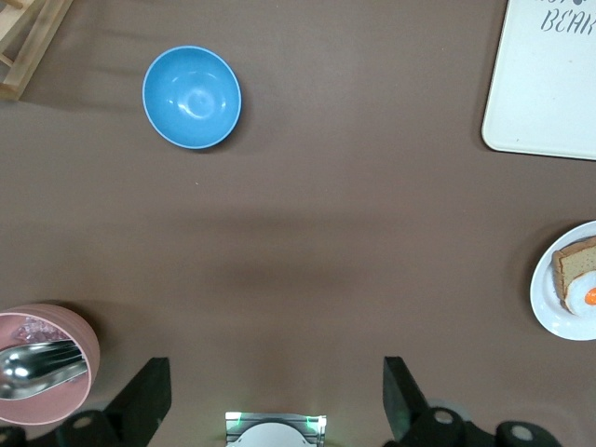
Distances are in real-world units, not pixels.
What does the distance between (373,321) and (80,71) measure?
61.6cm

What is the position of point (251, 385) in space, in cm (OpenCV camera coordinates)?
(-9.2, 29.4, 67.1)

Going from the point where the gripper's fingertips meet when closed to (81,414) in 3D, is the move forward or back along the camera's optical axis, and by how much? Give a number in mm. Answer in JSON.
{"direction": "back", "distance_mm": 60}

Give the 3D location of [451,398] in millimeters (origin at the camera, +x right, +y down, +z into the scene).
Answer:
(290, 330, 692)

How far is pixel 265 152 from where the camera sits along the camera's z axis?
1.850ft

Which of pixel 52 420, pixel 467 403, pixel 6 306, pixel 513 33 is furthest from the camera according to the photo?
pixel 467 403

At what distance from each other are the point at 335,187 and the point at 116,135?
0.349 m

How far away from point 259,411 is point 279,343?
15.3 cm

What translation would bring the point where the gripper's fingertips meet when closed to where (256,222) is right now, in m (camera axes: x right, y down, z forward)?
(-0.063, -0.071, 0.428)

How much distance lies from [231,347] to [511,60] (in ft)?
2.150

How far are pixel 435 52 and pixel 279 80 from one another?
0.775 feet

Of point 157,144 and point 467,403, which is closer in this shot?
point 157,144

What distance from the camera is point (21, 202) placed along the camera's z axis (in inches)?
22.49

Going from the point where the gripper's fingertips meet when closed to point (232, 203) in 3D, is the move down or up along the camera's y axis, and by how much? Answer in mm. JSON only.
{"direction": "up", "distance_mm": 101}

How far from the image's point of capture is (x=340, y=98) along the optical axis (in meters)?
0.547

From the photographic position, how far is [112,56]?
0.522 m

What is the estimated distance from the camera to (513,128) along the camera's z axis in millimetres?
565

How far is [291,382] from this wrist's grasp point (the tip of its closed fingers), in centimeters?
55.6

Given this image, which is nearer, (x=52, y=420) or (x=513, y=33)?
(x=513, y=33)

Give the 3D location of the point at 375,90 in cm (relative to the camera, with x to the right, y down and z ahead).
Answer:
(11.3, -20.8, 54.6)

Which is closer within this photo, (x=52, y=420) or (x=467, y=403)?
(x=52, y=420)

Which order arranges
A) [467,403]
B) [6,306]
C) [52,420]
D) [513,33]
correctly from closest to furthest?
[513,33] < [52,420] < [6,306] < [467,403]

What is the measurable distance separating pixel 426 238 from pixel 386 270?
0.282 feet

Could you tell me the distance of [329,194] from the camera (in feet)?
1.916

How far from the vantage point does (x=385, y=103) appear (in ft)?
1.809

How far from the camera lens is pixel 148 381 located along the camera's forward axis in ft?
0.423

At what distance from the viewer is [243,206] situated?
58.4 centimetres
